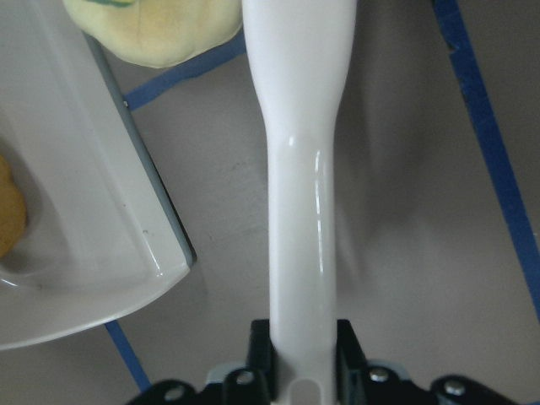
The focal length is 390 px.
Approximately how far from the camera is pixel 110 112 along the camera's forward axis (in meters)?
0.213

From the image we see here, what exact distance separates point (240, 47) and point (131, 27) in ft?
0.166

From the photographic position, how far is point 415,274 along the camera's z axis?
20.3 cm

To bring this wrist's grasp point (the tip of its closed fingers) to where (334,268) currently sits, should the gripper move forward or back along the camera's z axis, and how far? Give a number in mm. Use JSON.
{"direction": "back", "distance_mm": 22}

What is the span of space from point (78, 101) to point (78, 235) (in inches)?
3.16

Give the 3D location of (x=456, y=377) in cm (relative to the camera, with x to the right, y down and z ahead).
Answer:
(5.0, 4.9, 10.8)

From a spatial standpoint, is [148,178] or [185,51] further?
[148,178]

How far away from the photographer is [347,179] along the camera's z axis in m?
0.198

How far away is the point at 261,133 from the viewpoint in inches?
7.89

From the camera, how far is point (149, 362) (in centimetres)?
25.2

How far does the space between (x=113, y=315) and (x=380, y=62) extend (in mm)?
201

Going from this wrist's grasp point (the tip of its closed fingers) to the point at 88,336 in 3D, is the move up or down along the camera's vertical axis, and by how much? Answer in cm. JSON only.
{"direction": "down", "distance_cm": 3.0}

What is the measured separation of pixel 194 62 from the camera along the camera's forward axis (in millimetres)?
198

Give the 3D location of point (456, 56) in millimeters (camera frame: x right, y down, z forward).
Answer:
(81, -64, 175)

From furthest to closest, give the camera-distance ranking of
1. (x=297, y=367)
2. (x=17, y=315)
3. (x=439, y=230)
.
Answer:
(x=17, y=315)
(x=439, y=230)
(x=297, y=367)

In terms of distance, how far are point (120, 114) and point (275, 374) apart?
0.157 metres

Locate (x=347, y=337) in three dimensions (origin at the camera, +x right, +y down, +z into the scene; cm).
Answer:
(2.6, 5.0, 14.1)

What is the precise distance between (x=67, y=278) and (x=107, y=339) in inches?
1.87

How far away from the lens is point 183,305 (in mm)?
236

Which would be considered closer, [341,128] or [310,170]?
[310,170]

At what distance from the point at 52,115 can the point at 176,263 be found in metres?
0.109

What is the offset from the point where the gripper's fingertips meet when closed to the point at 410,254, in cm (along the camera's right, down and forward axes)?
(5.9, -3.2, 4.2)

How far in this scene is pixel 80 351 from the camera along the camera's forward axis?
26.1 centimetres

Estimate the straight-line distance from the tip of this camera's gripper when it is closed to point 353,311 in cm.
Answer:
6.5

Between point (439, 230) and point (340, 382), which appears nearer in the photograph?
point (340, 382)

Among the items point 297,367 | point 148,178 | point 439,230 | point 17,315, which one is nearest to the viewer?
point 297,367

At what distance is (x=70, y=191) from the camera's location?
0.756 feet
